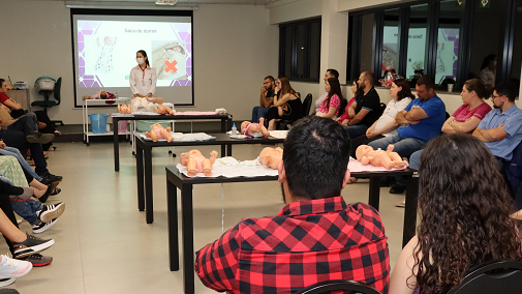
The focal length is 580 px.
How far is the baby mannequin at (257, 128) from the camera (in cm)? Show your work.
Opposite edges: (240, 131), (269, 133)
True size ≈ 27.0 cm
Size in the image = √((269 − 240)² + (133 − 131)²) = 29 px
Distance from the camera = focal length × true size ÷ size in the image = 580 × 27.0 ÷ 29 = 540.0 cm
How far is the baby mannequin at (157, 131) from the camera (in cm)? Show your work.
Opposite edges: (145, 134), (171, 134)
True size ≈ 23.0 cm
Size in the image = 171 − 145 = 26 px
Distance from the camera = focal length × true size ÷ size in the image = 580 × 23.0 ÷ 26 = 513.1 cm
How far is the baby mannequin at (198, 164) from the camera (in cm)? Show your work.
Opposite edges: (180, 157), (217, 157)
True size ≈ 22.7 cm
Size in the image = 217 − 180 = 37 px
Distance from the camera = focal length × true size ÷ size in the image = 580 × 22.7 ÷ 37 = 355.8 cm
